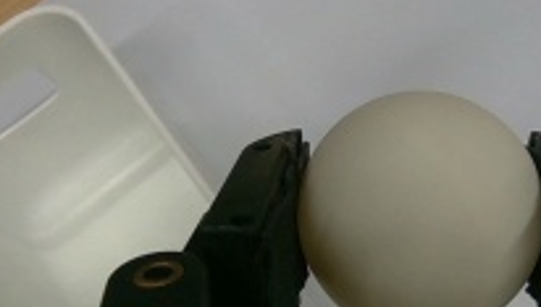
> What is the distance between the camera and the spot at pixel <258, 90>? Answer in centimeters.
Roughly 30.2 cm from the viewpoint.
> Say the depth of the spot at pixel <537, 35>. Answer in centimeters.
The depth is 27.5 cm.
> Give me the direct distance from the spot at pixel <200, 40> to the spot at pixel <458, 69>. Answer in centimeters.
I get 13.9 cm.
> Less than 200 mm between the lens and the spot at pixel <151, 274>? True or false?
True
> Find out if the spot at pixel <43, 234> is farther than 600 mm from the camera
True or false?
False
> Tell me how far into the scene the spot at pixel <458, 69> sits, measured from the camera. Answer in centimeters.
Looks like 27.9 cm.
